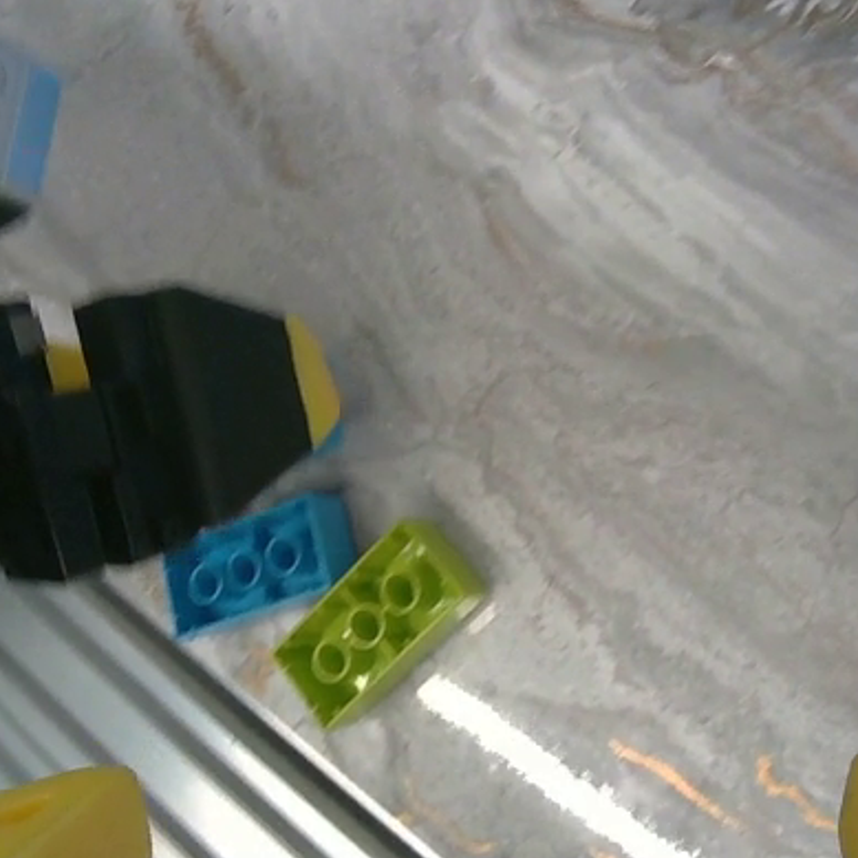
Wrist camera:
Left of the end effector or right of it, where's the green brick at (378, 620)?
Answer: left
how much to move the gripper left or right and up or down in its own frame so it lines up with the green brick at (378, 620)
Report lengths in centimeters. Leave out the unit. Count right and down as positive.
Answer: (-3.4, 8.5)
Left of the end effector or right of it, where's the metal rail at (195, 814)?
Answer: left
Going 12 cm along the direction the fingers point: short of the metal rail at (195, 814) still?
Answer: yep
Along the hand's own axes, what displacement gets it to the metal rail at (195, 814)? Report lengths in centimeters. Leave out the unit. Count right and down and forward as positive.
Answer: (-10.4, 17.1, 15.7)
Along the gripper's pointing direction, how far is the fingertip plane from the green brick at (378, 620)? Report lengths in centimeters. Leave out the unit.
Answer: 15.5
